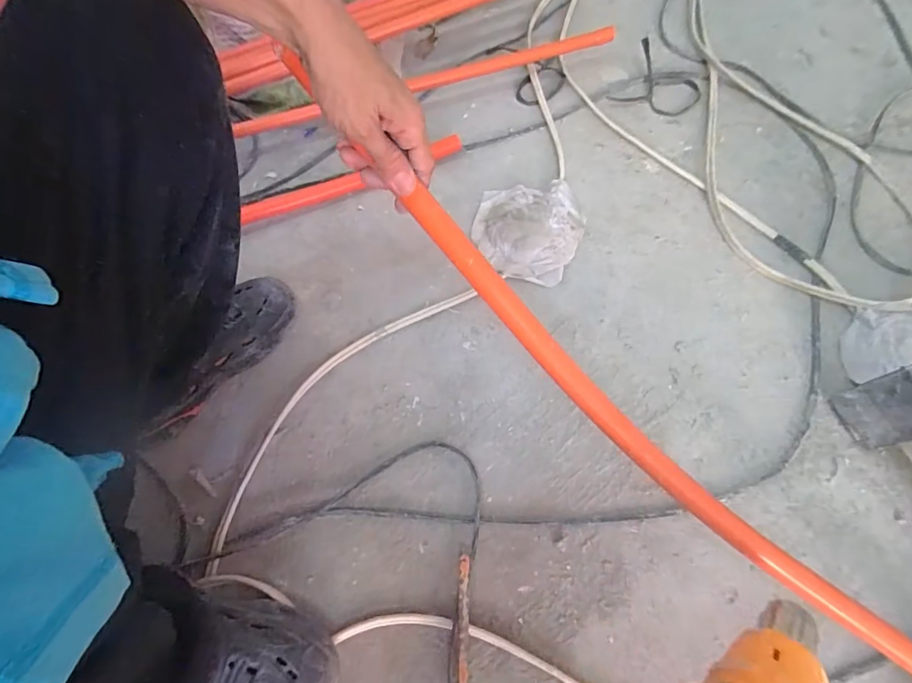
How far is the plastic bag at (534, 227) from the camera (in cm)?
64.1
